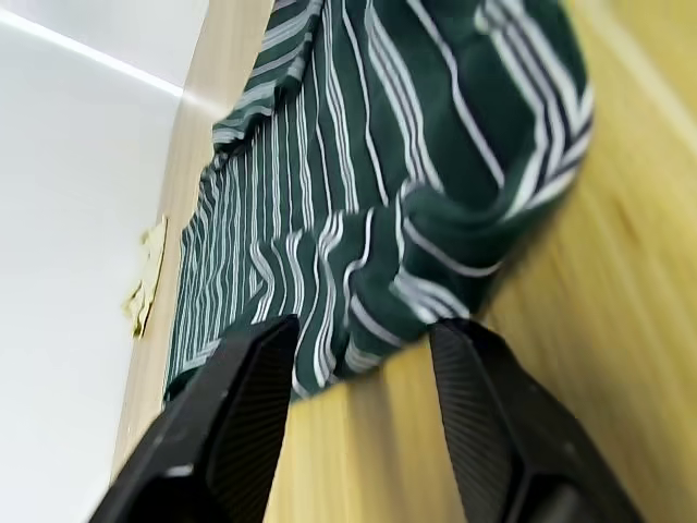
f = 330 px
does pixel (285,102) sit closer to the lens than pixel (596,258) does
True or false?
False
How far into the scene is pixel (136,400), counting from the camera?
About 18.9 inches
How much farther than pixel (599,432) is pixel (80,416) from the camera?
About 19.3 inches
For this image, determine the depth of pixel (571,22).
About 3.6 inches
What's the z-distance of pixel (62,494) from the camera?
About 20.4 inches
